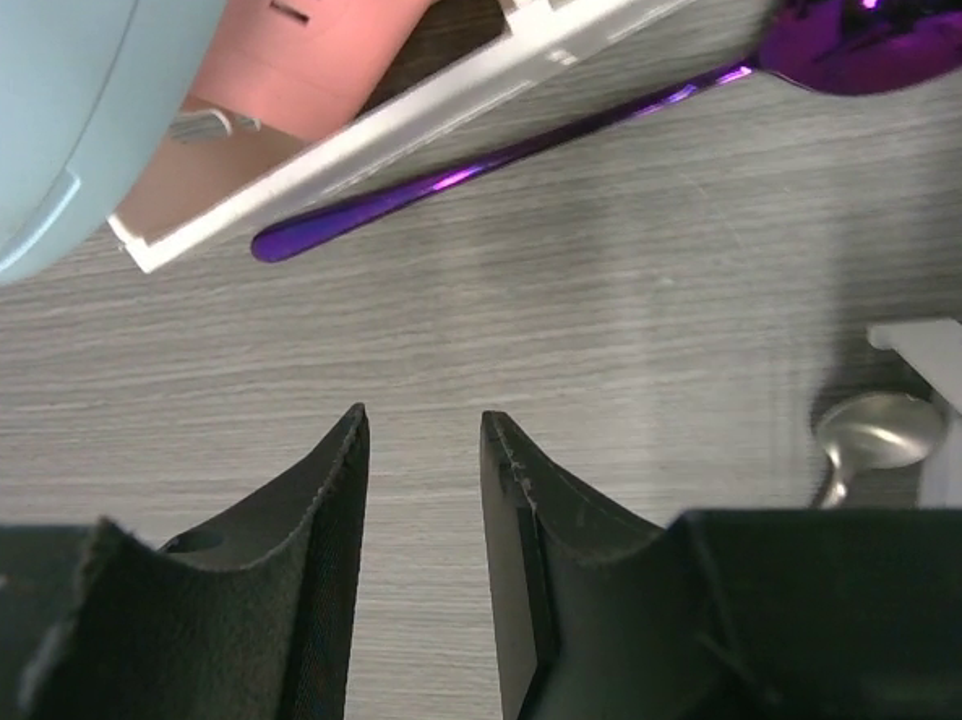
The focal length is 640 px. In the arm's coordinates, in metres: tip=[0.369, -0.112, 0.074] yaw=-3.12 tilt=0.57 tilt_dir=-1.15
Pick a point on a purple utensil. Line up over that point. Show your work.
Purple utensil: pixel (870, 21)
Where the gripper would land: (476, 336)
Gap right in the picture ≈ 0.087 m
Gap up in the picture ≈ 0.087 m
Picture right, in the arm's axes = (cos(yaw), sin(yaw)) = (cos(-3.12), sin(-3.12)) = (-1.000, -0.022)
Picture up, in the arm's axes = (-sin(yaw), cos(yaw)) = (0.022, -1.000)
Move = gap right · picture right + gap up · picture up = 0.087 · (-1.000, -0.022) + 0.087 · (0.022, -1.000) = (-0.085, -0.089) m
Target = tip + move = (0.369, -0.112) + (-0.085, -0.089) = (0.284, -0.201) m
Distance to move = √((-0.085)² + (-0.089)²) = 0.123 m
Lined up to begin with (within 0.02 m)? 0.123 ≥ 0.02, so no
